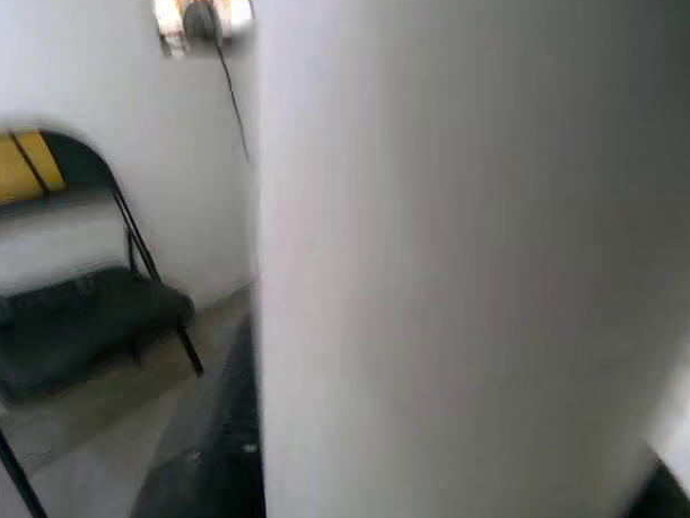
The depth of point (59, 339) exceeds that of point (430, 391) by 75.1 centimetres.
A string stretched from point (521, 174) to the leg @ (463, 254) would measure 1.1 centimetres.
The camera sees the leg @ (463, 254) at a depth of 5.6 centimetres.
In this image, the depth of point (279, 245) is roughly 6.0 centimetres.
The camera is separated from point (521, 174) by 5.2 centimetres.
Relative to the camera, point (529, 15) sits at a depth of 4.9 centimetres.
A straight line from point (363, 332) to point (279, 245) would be 1.6 centimetres long.
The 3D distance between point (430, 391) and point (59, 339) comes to 92.6 centimetres.
